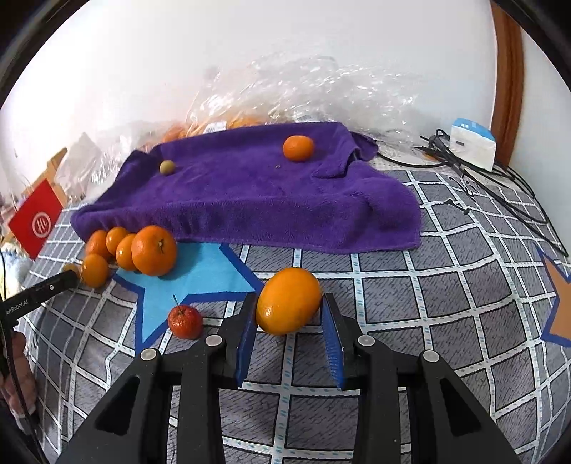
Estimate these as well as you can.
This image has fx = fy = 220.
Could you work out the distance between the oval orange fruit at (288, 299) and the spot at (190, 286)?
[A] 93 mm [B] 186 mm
A
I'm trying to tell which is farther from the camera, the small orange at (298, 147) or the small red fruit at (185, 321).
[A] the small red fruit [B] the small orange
B
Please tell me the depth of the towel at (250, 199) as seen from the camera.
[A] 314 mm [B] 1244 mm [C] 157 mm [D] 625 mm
C
